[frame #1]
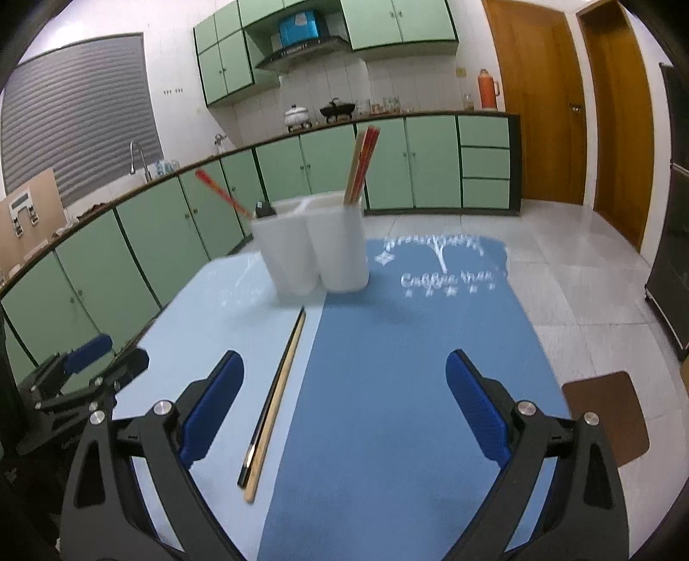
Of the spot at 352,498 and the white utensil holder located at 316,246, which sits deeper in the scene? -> the white utensil holder located at 316,246
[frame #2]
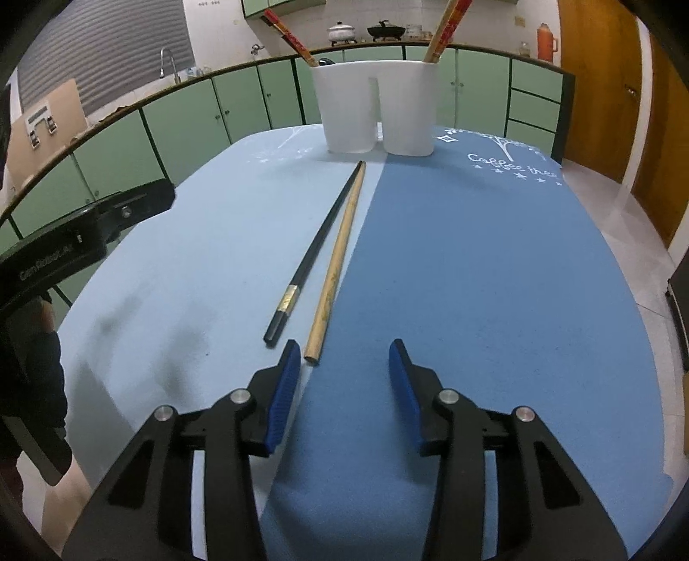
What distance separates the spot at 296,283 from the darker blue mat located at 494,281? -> about 13.0cm
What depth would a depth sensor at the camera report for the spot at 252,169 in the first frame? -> about 205.1cm
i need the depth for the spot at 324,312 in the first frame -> about 33.5cm
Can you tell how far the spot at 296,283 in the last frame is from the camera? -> about 16.5cm
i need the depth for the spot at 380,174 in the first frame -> about 184.5cm
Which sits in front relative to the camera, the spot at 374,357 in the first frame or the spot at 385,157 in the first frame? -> the spot at 374,357 in the first frame
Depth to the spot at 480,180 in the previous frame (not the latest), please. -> about 160.9cm
